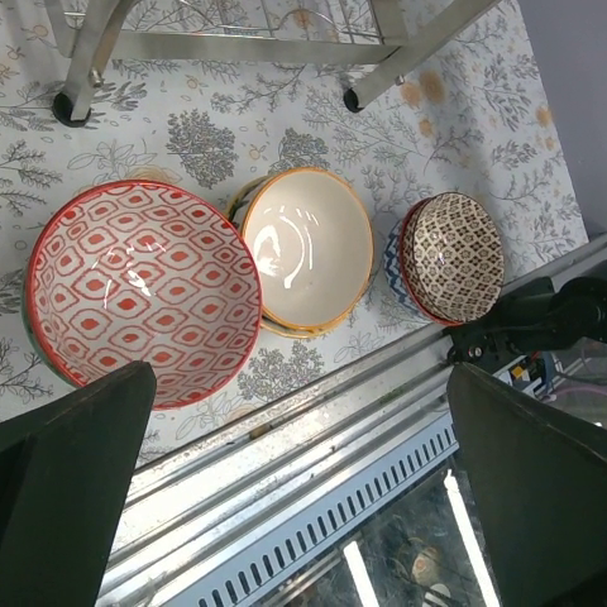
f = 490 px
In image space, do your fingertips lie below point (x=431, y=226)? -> Yes.
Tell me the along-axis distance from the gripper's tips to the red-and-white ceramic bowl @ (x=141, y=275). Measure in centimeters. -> Estimated 12.2cm.
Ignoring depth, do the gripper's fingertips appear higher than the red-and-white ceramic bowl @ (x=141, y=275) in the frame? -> No.
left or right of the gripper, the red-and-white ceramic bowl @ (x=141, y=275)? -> left
